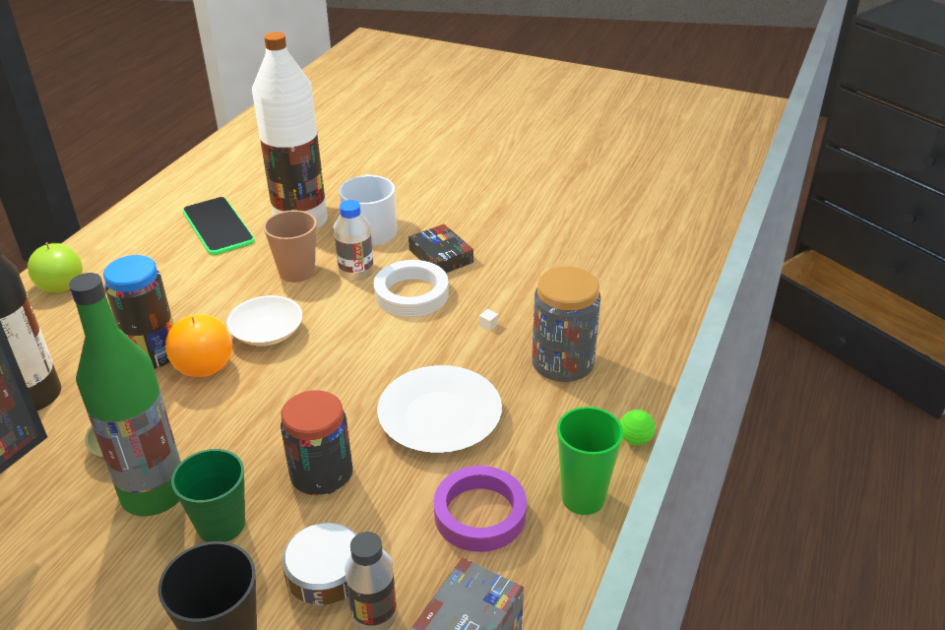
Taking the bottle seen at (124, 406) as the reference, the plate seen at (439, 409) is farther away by 229 mm.
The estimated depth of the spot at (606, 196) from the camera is 1594 mm.
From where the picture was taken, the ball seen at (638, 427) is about 1113 mm away.
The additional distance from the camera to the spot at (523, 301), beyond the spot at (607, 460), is 372 mm.
